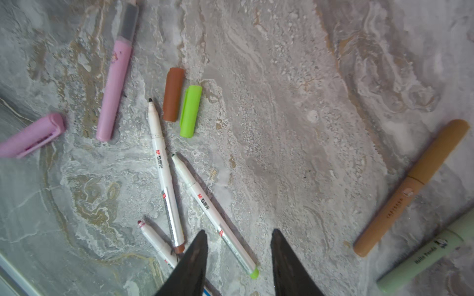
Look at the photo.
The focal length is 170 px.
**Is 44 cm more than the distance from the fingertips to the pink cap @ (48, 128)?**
Yes.

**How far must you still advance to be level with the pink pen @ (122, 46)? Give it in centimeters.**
9.2 cm.

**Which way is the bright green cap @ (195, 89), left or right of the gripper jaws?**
Left.

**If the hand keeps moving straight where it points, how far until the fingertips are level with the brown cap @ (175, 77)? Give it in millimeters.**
83 mm.

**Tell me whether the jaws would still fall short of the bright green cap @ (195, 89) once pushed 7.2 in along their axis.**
No.

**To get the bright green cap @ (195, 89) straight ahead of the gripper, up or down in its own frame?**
Up.

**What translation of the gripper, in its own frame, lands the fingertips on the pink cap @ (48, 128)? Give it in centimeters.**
Left: 16.4 cm / up: 3.6 cm / forward: 7.0 cm.

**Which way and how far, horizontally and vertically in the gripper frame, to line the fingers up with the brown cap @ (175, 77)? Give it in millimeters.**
Left: 52 mm / up: 73 mm.

